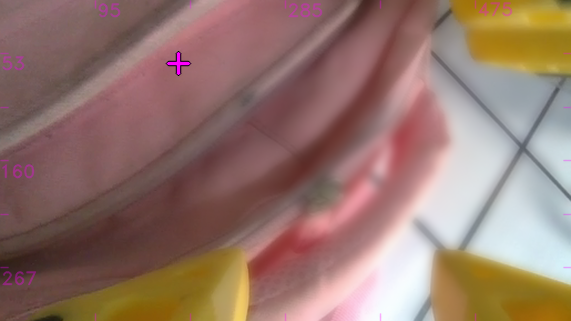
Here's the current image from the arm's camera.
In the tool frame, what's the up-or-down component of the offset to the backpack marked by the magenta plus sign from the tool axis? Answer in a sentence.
In the gripper frame, the vertical correction needed to align with the backpack marked by the magenta plus sign is 1.8 cm up.
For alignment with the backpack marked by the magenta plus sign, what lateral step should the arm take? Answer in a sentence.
The left/right displacement of the backpack marked by the magenta plus sign relative to the tool tip is 5.6 cm to the left.
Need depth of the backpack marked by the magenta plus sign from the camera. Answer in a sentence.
The depth of the backpack marked by the magenta plus sign is 15.5 cm.
